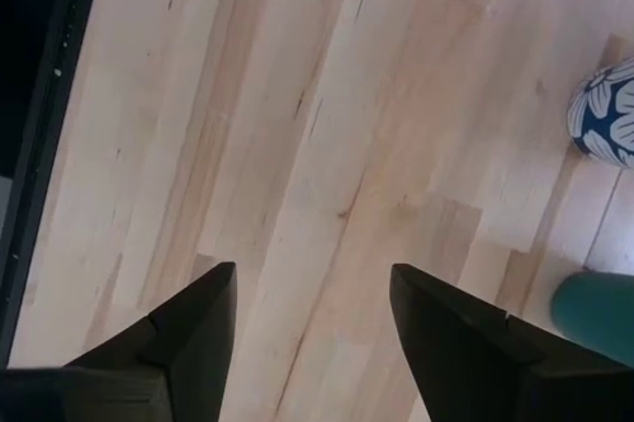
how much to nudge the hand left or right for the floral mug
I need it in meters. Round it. Right by 0.18 m
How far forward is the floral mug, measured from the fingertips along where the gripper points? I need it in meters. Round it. Around 0.13 m
